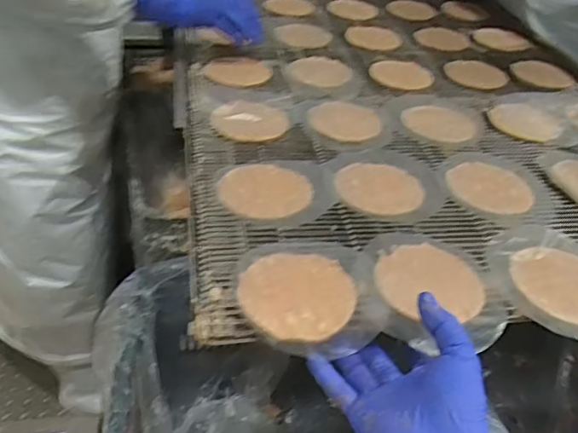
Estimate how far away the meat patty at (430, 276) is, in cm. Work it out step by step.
Edges: (374, 283), (482, 283)
Real span: about 8.8 cm
Span in the image = 482 - 374 = 108 px
Focal length: about 520 px
Distance = focal length * real span / span in the image = 520 * 8.8 / 108 = 42.4 cm
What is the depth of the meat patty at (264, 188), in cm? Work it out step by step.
Edges: (215, 191), (313, 191)
Real span: about 9.4 cm
Span in the image = 313 - 215 = 98 px
Distance = focal length * real span / span in the image = 520 * 9.4 / 98 = 49.9 cm
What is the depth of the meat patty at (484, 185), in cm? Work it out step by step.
Edges: (445, 173), (534, 203)
Real span: about 9.7 cm
Span in the image = sqrt((534 - 445)^2 + (203 - 173)^2) = 94 px
Distance = focal length * real span / span in the image = 520 * 9.7 / 94 = 53.7 cm
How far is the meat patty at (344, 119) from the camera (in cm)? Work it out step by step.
Edges: (306, 112), (382, 129)
Real span: about 9.2 cm
Span in the image = sqrt((382 - 306)^2 + (129 - 112)^2) = 78 px
Distance = focal length * real span / span in the image = 520 * 9.2 / 78 = 61.3 cm
